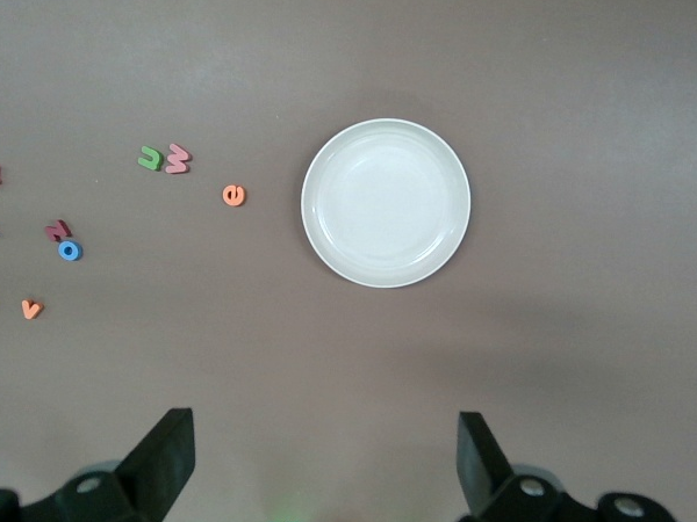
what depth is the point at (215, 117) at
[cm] I'd say 53.8 cm.
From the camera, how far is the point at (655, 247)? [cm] 54.2 cm from the camera.
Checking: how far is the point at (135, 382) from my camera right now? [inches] Maybe 24.4 in.
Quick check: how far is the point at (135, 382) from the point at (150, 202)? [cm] ~25.0 cm
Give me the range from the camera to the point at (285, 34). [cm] Looks like 51.4 cm.
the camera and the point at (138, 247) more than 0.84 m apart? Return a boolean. False
